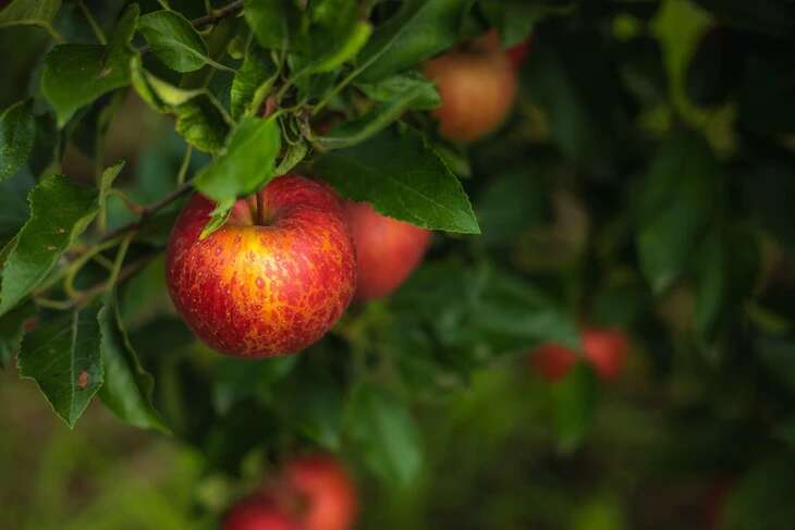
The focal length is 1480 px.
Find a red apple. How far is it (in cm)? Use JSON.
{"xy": [263, 269], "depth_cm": 57.9}
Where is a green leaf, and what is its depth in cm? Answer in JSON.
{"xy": [401, 182], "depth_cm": 59.4}
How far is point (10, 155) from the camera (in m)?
0.604
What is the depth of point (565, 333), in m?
0.852
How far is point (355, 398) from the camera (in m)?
0.881
